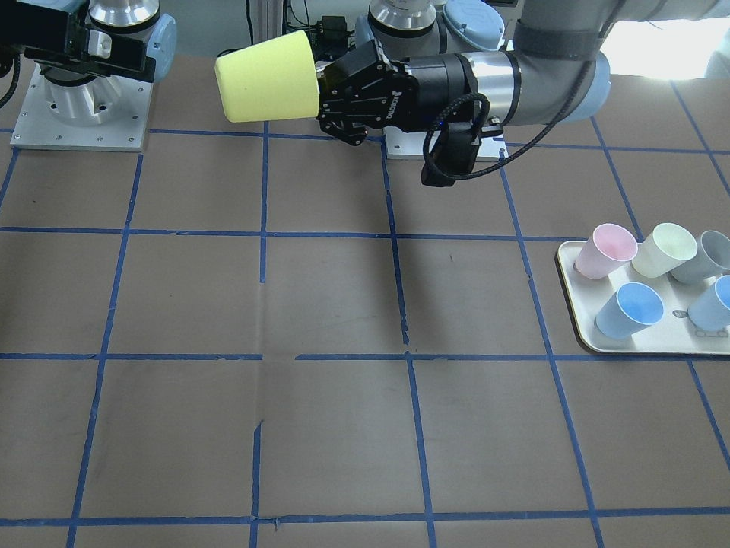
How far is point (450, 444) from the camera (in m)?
0.797
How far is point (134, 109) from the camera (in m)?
1.096
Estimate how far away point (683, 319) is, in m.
0.916
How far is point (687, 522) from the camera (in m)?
0.758
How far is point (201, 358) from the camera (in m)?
0.843
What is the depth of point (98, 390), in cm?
80.8
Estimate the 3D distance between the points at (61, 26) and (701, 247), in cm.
100.1
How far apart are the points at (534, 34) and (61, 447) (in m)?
0.790
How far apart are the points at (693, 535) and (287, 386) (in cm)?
61.3
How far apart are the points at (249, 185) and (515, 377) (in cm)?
58.8
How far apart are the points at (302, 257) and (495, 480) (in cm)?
47.0
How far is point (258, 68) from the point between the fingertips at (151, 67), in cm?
9.2
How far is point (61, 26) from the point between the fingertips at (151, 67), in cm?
9.6
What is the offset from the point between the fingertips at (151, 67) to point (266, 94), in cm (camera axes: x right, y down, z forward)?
9.7, 1.8, 1.6
